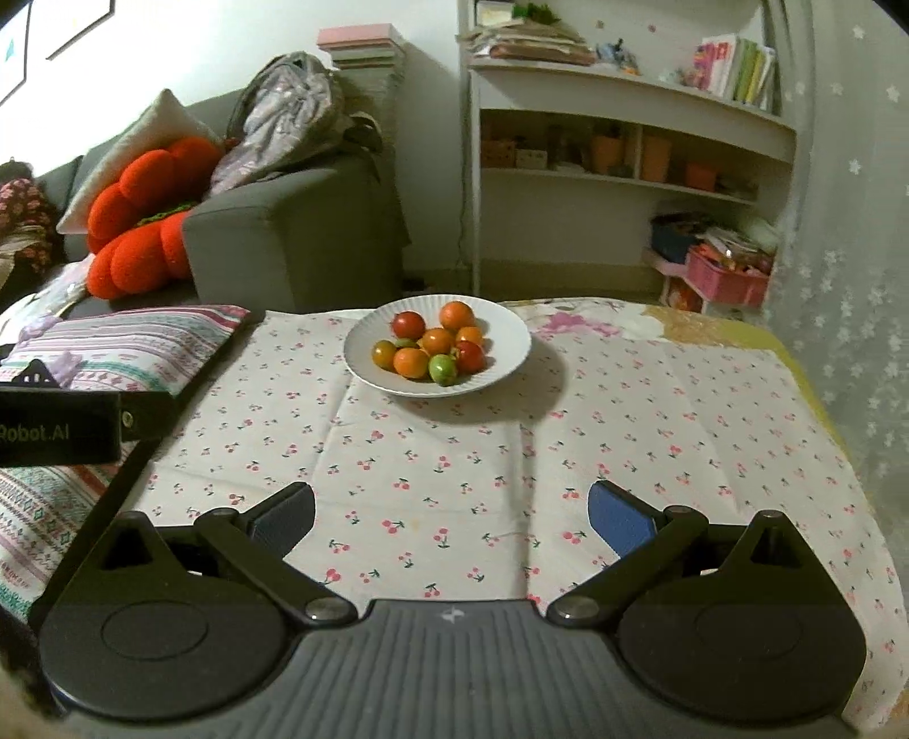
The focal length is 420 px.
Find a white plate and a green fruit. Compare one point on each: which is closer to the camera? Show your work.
White plate: at (506, 335), depth ≈ 49.5 cm
Green fruit: at (443, 370), depth ≈ 42.2 cm
Comparison: 42.2 < 49.5
Closer to the camera: green fruit
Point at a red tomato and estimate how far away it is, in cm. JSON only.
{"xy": [468, 355], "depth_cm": 44.2}
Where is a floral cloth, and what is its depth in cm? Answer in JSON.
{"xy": [459, 498], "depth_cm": 34.6}
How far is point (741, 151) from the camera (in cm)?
101.7
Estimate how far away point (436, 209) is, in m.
1.288
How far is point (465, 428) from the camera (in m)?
0.416
